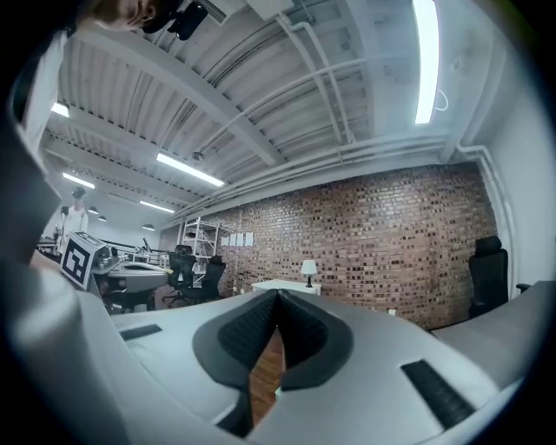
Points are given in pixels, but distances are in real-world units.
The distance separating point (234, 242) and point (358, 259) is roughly 8.0 feet.
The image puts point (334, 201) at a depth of 6.2 feet.
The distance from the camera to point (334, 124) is 4.2 feet.
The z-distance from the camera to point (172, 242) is 16.2 feet.
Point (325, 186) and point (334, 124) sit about 3.1 feet from each other.
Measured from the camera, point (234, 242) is 9.4 feet away.
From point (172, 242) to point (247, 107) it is 20.1 feet.
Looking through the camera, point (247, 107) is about 4.4 feet away.
